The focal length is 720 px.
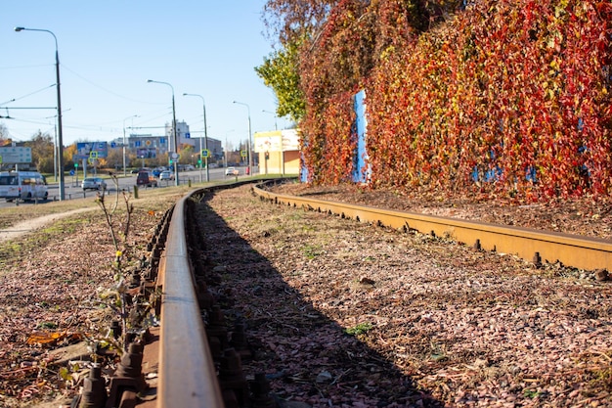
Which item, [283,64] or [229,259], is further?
[283,64]

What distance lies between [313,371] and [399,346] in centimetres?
59

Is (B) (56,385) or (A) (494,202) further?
(A) (494,202)

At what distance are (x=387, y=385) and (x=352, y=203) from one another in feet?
35.9

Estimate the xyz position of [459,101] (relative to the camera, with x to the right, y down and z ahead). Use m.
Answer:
(2.59, -1.73, 12.18)

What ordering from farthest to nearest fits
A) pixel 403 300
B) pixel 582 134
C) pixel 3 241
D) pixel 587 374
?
pixel 3 241
pixel 582 134
pixel 403 300
pixel 587 374

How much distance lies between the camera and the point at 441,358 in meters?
3.79

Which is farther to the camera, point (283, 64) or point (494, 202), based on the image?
point (283, 64)

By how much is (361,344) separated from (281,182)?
35.2 metres

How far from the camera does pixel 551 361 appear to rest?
3.53 metres

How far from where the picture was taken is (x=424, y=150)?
13984mm

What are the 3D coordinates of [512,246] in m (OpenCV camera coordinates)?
(2.03, 0.41, 7.09)

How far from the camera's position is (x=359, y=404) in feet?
10.6

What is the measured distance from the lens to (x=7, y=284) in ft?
24.7

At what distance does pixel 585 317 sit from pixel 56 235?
11.4 meters

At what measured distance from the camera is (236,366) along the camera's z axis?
269 centimetres

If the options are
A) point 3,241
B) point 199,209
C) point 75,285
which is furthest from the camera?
point 199,209

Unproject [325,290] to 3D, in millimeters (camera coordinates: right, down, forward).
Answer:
(158, 715, 6016)

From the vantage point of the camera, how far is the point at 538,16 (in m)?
9.80

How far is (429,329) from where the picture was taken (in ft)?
14.5

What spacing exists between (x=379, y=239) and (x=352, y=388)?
5819mm

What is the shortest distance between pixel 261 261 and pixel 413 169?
7.35 m

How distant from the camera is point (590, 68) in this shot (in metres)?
8.59
